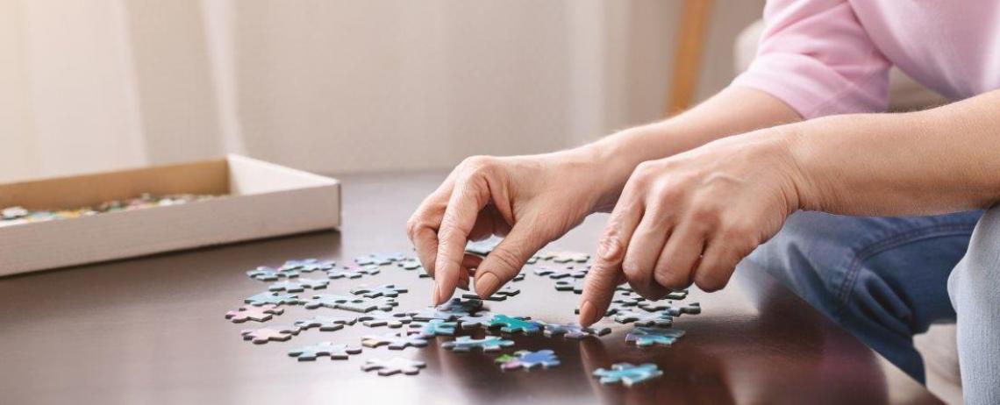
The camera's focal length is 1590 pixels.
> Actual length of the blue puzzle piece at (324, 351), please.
approx. 52 mm
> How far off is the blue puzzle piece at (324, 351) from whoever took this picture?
approx. 1147 mm
